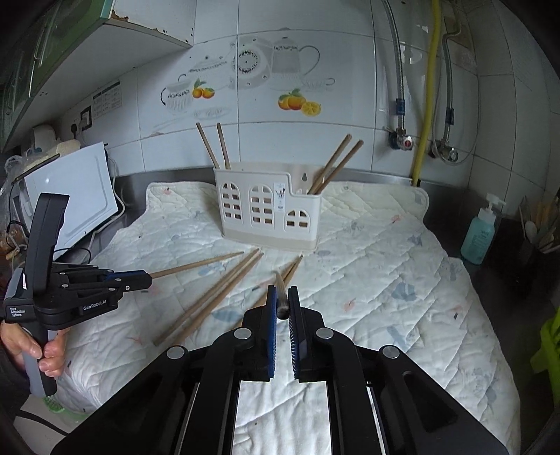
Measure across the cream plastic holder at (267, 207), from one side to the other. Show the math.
True span: about 15.6 cm
Opposite edges: (264, 245), (269, 163)
Span in pixels = sqrt((269 - 264)^2 + (245 - 163)^2) = 82 px
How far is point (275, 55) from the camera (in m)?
0.368
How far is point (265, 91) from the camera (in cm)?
42.1
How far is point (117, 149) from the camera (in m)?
0.532
